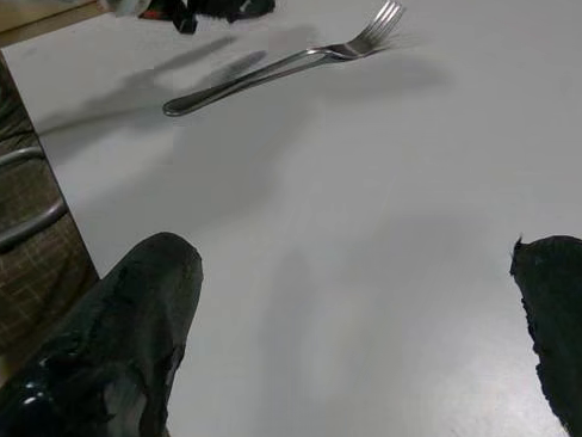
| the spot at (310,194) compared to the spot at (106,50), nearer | the spot at (310,194) |
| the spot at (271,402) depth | 190 mm |
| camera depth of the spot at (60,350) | 64 mm |
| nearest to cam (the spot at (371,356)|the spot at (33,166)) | the spot at (371,356) |
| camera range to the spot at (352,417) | 180 mm |
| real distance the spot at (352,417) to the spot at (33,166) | 741 mm |
